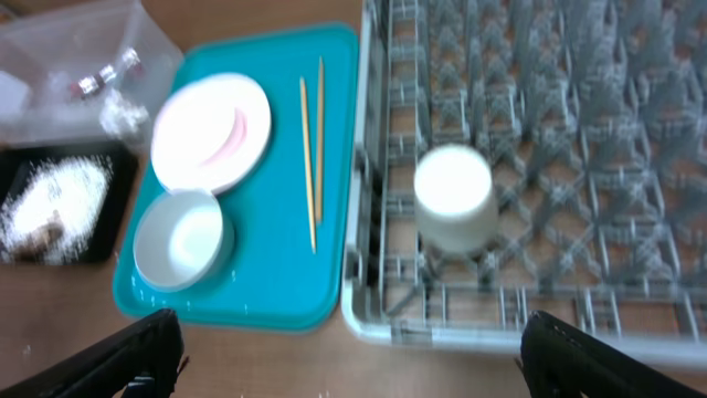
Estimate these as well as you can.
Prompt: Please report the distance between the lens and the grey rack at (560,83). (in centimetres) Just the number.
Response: 38.1

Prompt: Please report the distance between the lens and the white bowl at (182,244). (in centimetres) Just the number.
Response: 45.6

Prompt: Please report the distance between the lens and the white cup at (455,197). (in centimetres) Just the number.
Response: 25.4

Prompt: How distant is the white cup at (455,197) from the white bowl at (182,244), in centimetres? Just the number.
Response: 35.7

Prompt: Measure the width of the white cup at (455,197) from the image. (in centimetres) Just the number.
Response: 5.7

